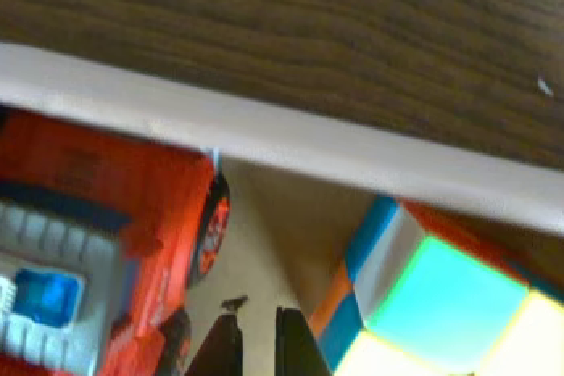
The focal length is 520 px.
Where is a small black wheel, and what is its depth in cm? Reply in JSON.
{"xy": [218, 202], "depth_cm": 14.2}
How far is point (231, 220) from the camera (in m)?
0.163
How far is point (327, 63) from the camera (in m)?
0.156
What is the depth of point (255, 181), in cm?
16.0
